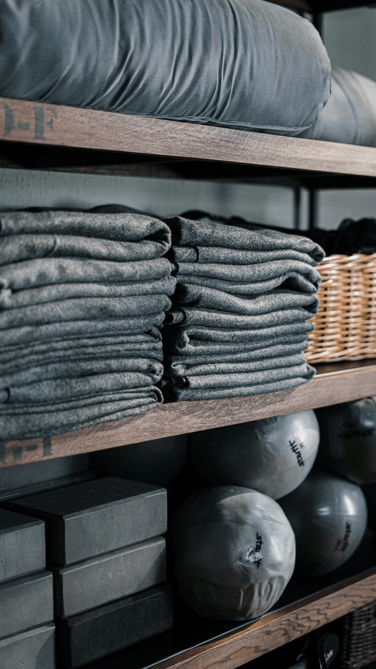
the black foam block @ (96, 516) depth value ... 5 feet
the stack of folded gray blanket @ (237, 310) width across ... 1 foot
